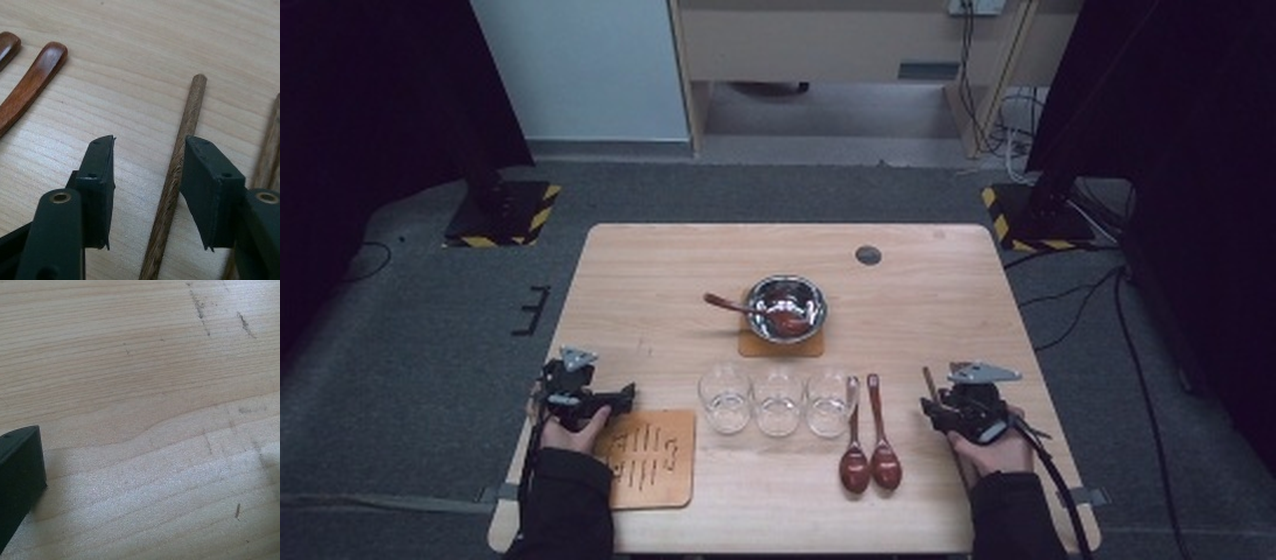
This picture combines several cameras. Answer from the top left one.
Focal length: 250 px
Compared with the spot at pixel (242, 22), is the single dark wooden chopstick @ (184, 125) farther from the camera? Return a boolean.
False
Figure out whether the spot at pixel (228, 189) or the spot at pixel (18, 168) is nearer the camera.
spot at pixel (228, 189)
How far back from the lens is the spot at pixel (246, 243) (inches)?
2.7
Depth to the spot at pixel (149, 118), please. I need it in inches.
5.5
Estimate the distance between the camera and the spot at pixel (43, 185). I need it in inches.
4.8
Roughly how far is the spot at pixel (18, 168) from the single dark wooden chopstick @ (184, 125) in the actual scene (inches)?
3.5
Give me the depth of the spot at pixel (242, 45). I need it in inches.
6.5
